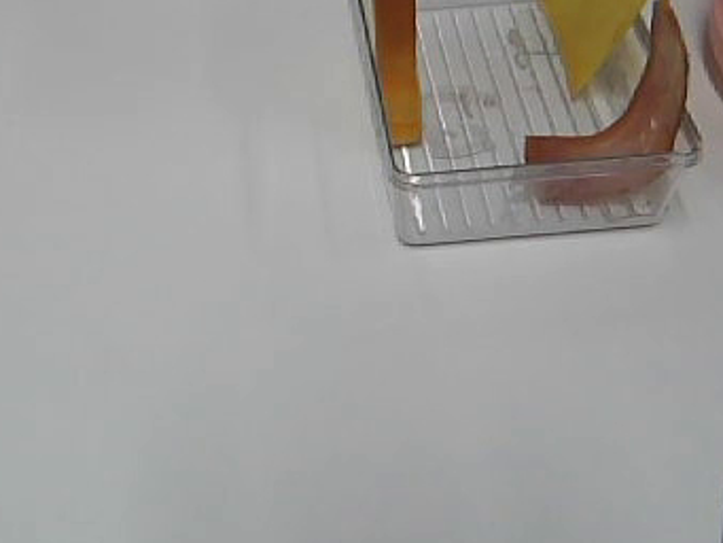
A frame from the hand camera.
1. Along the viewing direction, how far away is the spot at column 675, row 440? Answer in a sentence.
From the viewpoint of this photo, the spot at column 675, row 440 is 0.416 m away.
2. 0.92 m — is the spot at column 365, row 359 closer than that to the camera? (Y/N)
Y
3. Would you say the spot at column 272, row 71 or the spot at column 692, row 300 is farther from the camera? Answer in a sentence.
Seen from the camera, of the spot at column 272, row 71 and the spot at column 692, row 300 the further one is the spot at column 272, row 71.
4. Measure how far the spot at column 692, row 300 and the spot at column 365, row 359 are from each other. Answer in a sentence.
The spot at column 692, row 300 and the spot at column 365, row 359 are 0.144 m apart.
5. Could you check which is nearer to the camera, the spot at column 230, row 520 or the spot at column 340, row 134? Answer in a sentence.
Out of the spot at column 230, row 520 and the spot at column 340, row 134, closest to the camera is the spot at column 230, row 520.
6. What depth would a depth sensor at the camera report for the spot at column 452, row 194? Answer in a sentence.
Along the camera's viewing axis, the spot at column 452, row 194 is 0.461 m out.
